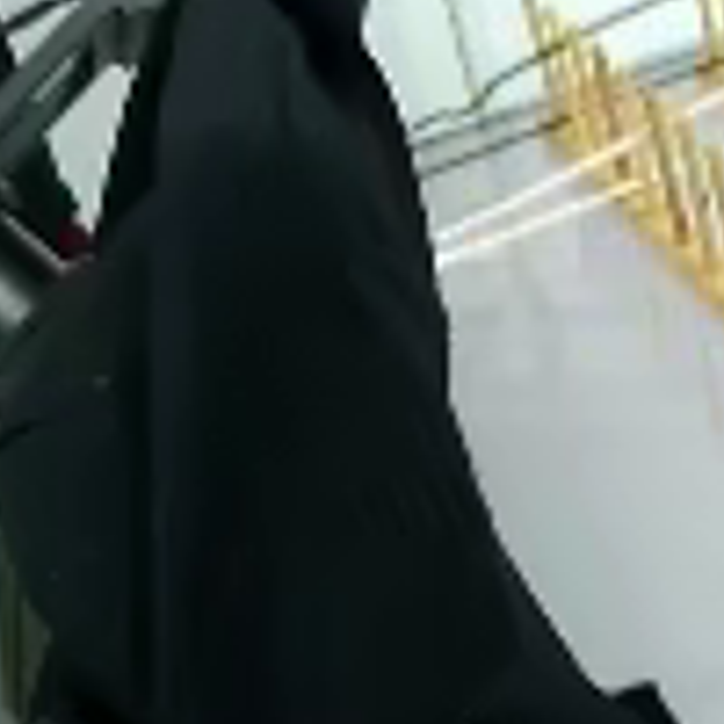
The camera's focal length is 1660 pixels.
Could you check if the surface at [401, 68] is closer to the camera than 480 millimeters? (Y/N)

N

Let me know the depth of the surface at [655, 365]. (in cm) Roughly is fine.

82 centimeters

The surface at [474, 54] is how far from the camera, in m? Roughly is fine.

1.14 meters

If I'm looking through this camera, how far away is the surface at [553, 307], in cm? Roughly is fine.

89 centimeters

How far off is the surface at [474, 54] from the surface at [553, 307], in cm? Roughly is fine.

30 centimeters

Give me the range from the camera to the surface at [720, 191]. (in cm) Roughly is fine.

88 centimeters

